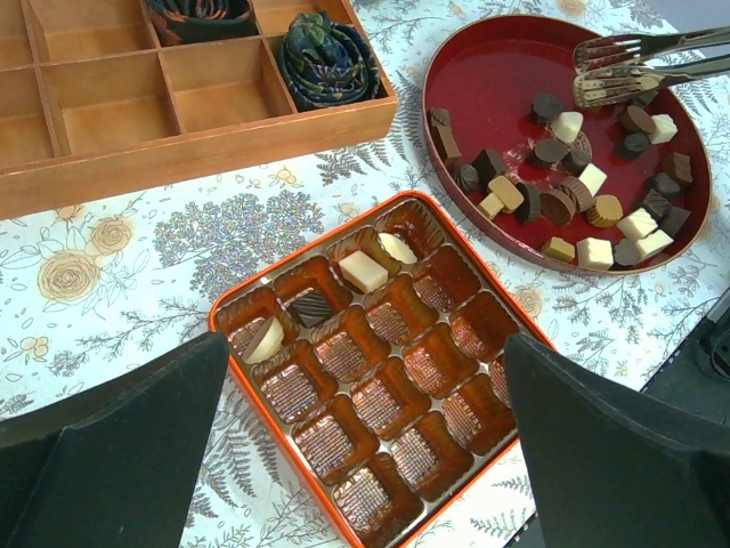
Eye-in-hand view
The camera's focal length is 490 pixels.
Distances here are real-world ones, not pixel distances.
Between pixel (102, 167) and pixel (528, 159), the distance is 0.361 meters.
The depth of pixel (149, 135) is 0.400 meters.
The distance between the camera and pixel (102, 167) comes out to 0.345 meters.
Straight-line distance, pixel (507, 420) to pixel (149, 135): 0.351 meters.
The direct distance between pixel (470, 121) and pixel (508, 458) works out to 0.307 meters.
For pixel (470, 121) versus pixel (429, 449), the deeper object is pixel (470, 121).
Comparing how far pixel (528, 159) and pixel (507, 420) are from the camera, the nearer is pixel (507, 420).
